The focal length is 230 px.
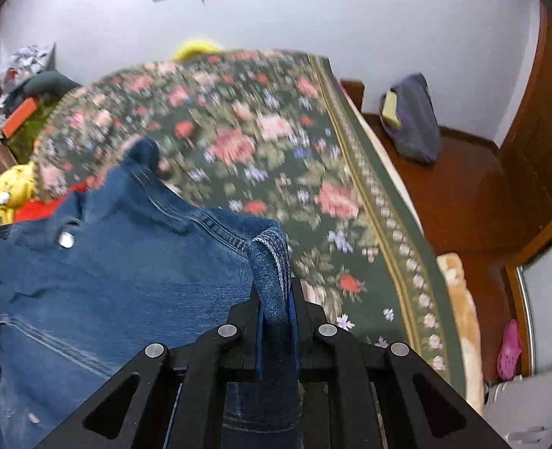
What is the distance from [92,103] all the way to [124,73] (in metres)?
0.120

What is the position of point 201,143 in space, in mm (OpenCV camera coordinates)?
(-102, -111, 296)

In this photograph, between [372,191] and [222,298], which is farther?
[372,191]

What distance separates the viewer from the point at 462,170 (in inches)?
40.29

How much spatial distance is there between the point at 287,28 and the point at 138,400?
126.6cm

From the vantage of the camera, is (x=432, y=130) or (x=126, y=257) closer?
(x=126, y=257)

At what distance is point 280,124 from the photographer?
1.100ft

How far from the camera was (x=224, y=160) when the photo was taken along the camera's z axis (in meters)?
0.295

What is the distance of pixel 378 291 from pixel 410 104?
1156mm

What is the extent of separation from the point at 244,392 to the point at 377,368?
0.213ft

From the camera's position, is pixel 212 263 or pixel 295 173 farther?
pixel 295 173

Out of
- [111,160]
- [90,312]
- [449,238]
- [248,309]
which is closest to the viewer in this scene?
[248,309]

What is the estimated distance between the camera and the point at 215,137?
304 mm

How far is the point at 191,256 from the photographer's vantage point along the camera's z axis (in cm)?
16.8

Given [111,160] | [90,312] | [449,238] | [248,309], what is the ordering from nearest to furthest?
[248,309] < [90,312] < [111,160] < [449,238]

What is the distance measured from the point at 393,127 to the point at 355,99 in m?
0.624

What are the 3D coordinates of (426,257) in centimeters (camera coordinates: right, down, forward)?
(14.6, 3.1, 19.0)

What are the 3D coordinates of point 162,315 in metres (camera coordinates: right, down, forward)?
(-0.077, 0.062, 0.137)

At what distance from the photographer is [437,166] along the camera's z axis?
1034mm

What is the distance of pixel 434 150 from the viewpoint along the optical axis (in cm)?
98.1

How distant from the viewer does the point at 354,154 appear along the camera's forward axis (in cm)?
31.0

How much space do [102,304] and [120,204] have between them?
0.088 m

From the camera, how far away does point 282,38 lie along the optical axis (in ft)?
2.869
